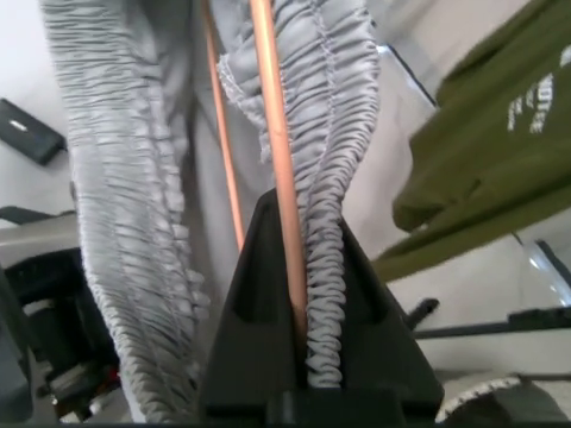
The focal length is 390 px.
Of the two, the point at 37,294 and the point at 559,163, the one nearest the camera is the point at 559,163.
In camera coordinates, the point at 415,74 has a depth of 1622 millimetres.
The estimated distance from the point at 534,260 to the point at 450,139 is 1075 millimetres.
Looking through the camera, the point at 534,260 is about 1522 millimetres away.
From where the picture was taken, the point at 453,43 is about 1453 millimetres away.
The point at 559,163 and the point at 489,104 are 285 millimetres apart.
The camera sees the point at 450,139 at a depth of 732 millimetres.
